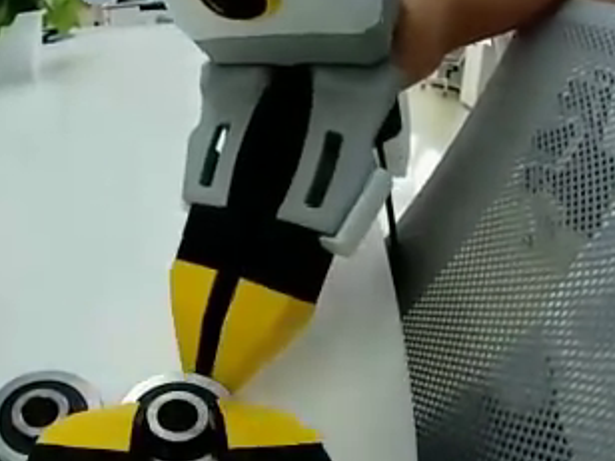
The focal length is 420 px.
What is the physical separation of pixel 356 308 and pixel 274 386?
0.213ft

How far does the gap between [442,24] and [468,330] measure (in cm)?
14.8

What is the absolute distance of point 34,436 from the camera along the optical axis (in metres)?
0.098

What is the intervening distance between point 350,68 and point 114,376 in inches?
5.78

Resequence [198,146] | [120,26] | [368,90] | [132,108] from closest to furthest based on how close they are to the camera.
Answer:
1. [368,90]
2. [198,146]
3. [132,108]
4. [120,26]

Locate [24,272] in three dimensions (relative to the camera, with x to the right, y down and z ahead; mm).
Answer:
(-148, 24, 188)

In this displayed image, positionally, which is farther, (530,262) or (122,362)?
(530,262)

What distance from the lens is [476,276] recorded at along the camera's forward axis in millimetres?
211

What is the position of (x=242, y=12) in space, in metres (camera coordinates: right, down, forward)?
(-0.017, -0.068, 0.119)

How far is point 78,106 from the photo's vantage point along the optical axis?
45.6 cm

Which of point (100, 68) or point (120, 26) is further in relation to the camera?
point (120, 26)

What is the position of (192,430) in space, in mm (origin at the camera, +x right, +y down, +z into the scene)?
(-31, 60, 114)

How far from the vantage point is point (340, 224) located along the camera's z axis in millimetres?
134

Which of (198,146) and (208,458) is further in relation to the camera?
(198,146)

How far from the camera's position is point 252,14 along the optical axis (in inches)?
4.68

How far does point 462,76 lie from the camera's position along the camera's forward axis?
4.680 meters

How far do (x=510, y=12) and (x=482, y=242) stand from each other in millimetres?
126

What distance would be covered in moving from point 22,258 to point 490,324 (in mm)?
248

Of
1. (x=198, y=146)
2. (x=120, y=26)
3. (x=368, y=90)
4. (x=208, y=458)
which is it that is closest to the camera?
(x=208, y=458)

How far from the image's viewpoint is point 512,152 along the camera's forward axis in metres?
0.212

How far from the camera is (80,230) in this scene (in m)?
0.230

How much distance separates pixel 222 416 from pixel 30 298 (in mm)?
134

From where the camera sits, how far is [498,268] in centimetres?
19.9
